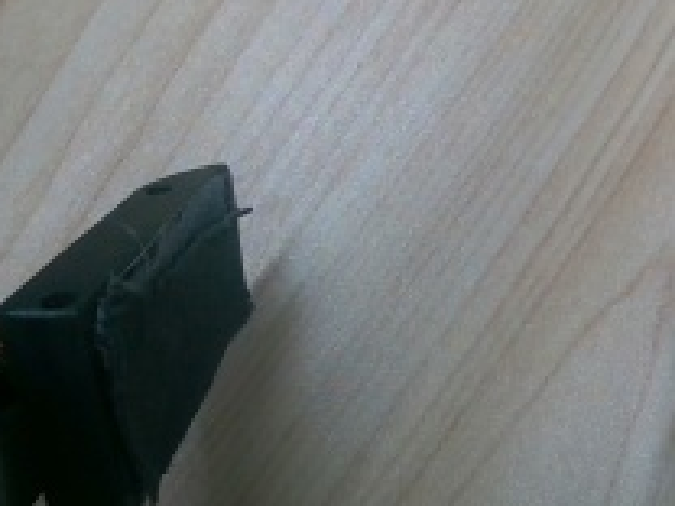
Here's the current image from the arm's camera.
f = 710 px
point (524, 465) depth (from camera) - 9.3cm
farther target (point (24, 124), point (212, 348)) - Point (24, 124)
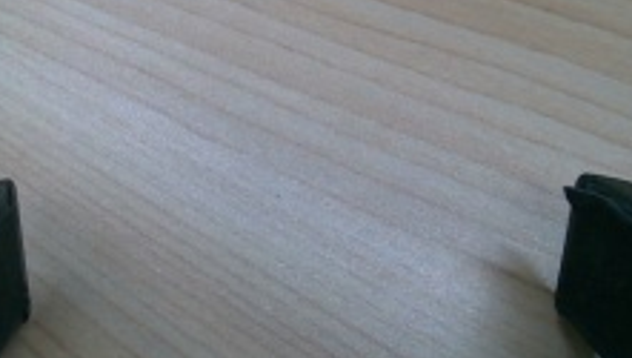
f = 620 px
point (624, 190) depth (from camera) - 8.5cm
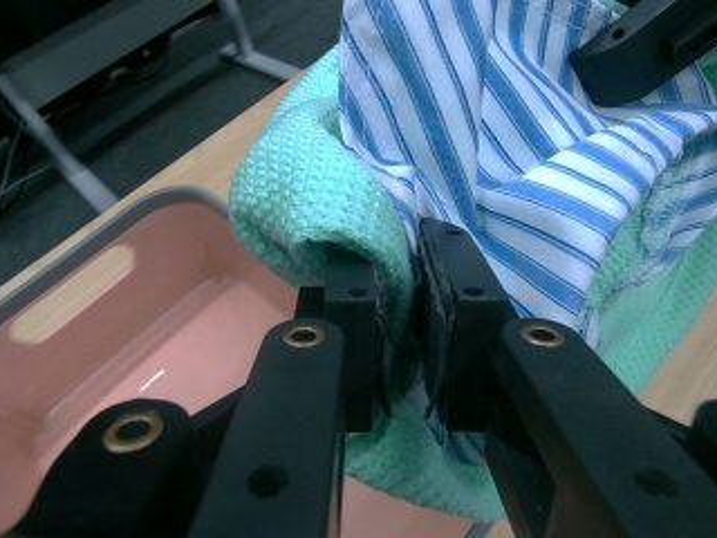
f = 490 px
point (691, 93) depth (from camera) - 14.1cm
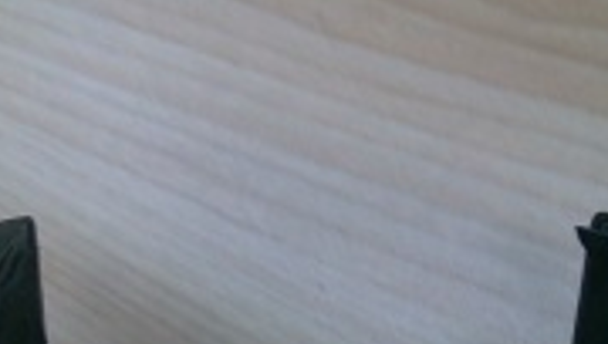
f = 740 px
point (562, 35) depth (from camera) - 15.2cm
